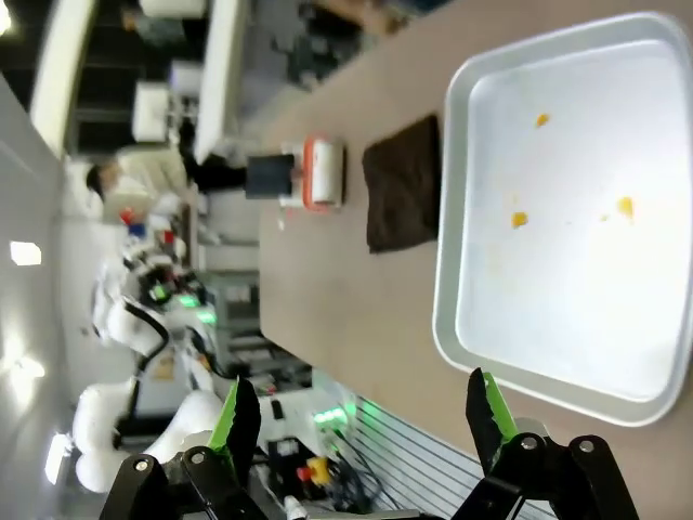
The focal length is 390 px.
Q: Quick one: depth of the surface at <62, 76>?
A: Approx. 385.6 centimeters.
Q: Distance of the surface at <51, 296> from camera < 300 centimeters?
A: No.
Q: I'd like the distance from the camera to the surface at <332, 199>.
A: Approx. 68.8 centimeters.
